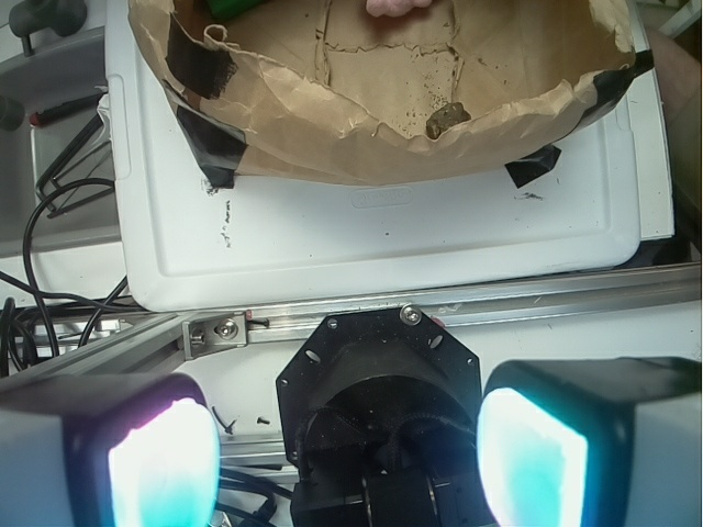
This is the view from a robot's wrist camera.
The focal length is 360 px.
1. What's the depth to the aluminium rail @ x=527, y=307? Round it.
Around 28 cm.
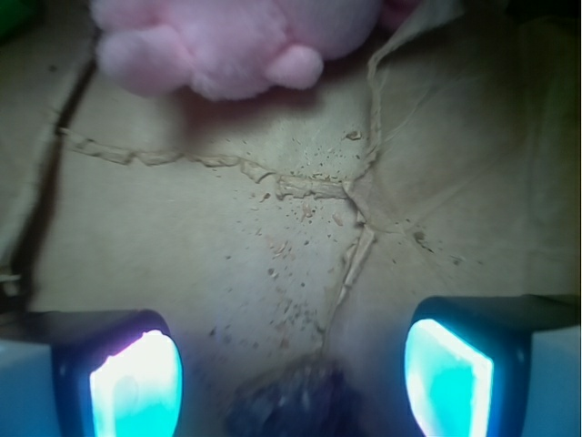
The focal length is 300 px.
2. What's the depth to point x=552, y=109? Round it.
Around 9 cm.
